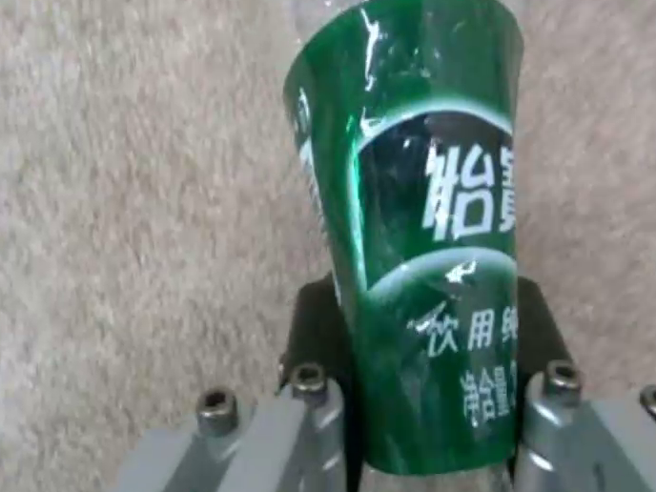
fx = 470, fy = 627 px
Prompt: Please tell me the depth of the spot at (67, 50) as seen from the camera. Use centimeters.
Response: Approximately 16.0 cm

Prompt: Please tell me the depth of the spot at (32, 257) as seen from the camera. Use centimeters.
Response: Approximately 16.1 cm

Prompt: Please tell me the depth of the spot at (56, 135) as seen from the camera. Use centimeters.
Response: Approximately 16.0 cm

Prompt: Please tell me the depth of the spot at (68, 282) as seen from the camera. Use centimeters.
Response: Approximately 15.9 cm

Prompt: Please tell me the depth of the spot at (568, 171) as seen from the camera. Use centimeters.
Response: Approximately 13.7 cm

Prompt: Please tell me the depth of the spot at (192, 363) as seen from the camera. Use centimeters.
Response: Approximately 15.2 cm

